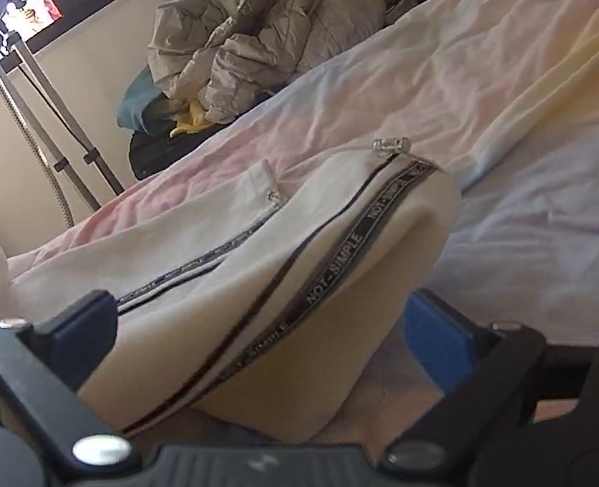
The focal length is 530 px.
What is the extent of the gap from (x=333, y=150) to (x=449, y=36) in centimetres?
22.8

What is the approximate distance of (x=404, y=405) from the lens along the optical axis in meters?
0.266

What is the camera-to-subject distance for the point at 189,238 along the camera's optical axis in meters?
0.537

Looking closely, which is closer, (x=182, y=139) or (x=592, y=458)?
(x=592, y=458)

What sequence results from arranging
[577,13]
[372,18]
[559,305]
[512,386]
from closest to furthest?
[512,386] < [559,305] < [577,13] < [372,18]

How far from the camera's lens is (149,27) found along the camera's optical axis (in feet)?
5.336

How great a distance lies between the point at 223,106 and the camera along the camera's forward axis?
1210mm

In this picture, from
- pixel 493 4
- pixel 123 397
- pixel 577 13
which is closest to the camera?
pixel 123 397

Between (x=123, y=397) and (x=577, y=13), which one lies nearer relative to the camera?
(x=123, y=397)

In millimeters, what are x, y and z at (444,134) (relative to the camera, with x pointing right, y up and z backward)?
(137, 99, -483)

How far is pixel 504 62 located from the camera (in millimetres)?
512

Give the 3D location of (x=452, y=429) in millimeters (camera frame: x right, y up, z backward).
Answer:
(20, -25, -67)

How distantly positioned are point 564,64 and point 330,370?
0.363m

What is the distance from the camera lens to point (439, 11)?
67.5 centimetres

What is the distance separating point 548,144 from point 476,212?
8.8 centimetres

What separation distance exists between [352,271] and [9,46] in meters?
1.379

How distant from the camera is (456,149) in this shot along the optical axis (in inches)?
17.95

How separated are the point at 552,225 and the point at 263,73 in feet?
3.285

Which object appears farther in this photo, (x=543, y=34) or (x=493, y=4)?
(x=493, y=4)

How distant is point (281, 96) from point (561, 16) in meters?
0.366

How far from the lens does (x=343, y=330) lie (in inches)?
9.54

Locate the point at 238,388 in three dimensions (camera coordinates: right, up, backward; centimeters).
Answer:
(-2.7, -6.8, -24.1)

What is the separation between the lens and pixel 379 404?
10.37 inches
